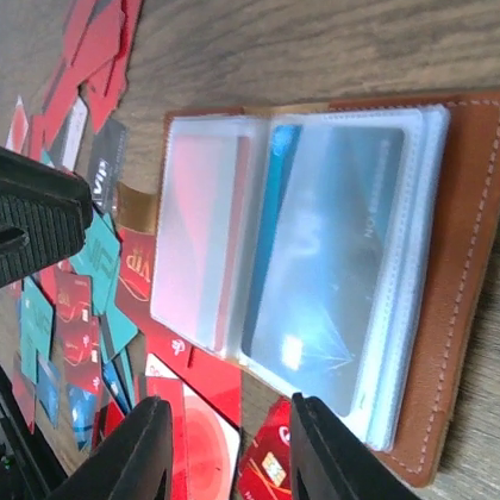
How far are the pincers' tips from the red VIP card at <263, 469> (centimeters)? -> Approximately 10 cm.
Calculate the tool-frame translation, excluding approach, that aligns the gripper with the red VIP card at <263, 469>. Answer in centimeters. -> 1 cm right, 8 cm down.
